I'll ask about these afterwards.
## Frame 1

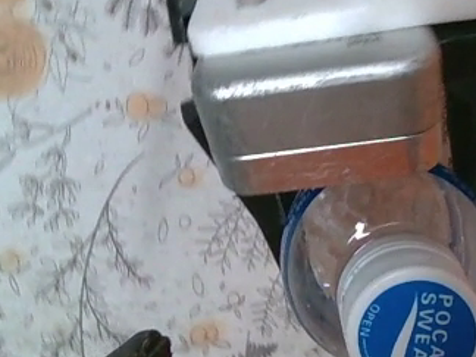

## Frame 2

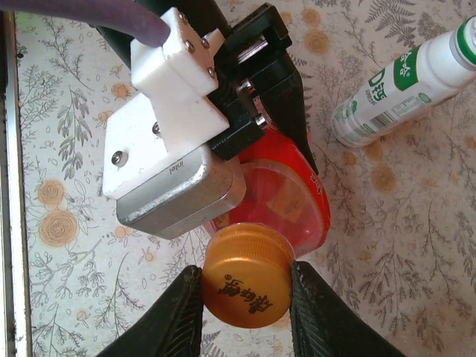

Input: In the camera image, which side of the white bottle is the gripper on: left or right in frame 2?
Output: left
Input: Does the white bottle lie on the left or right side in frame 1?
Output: right
